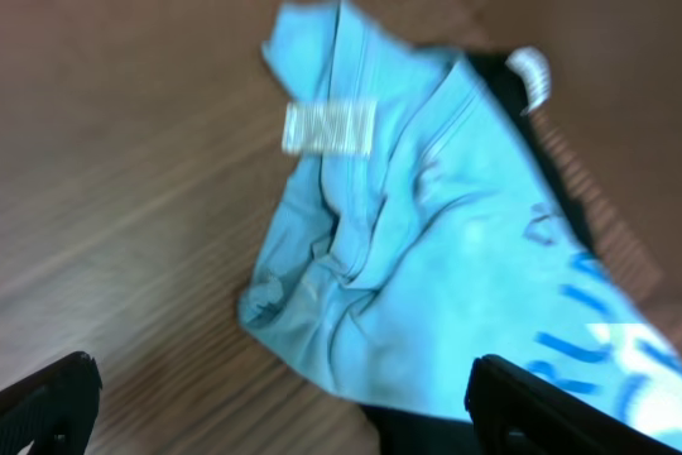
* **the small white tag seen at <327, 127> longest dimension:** 2 inches.
